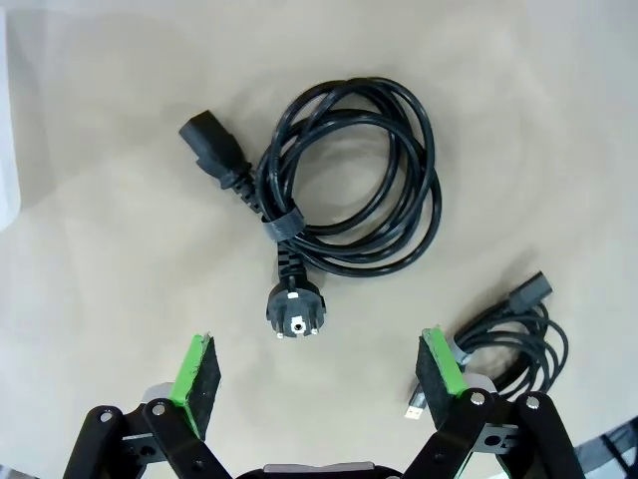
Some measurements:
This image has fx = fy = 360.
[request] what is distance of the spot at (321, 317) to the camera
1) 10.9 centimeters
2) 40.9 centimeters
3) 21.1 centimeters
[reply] 3
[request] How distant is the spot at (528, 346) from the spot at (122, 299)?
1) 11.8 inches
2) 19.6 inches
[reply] 1
